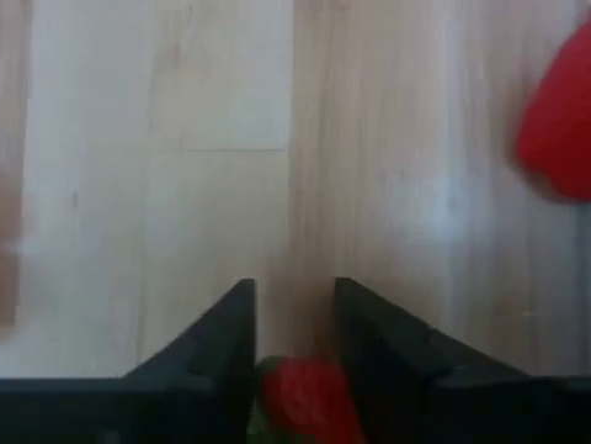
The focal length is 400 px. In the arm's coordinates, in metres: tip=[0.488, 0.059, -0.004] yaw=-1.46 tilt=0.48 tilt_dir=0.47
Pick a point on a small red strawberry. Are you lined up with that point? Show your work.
Small red strawberry: at (304, 395)
Where the gripper would land: (296, 292)
Error right in the picture ≈ 0.004 m
Error up in the picture ≈ -0.020 m
Picture right, in the arm's axes = (cos(yaw), sin(yaw)) = (cos(-1.46), sin(-1.46)) = (0.111, -0.994)
Picture up, in the arm's axes = (-sin(yaw), cos(yaw)) = (0.994, 0.111)
Move = error right × picture right + error up × picture up = 0.004 × (0.111, -0.994) + (-0.020) × (0.994, 0.111) = (-0.019, -0.006) m
Target = tip + move = (0.488, 0.059) + (-0.019, -0.006) = (0.469, 0.053) m
Length of the move = √((-0.019)² + (-0.006)²) = 0.01992 m
Lined up (within 0.02 m)? 0.01992 < 0.02, so yes
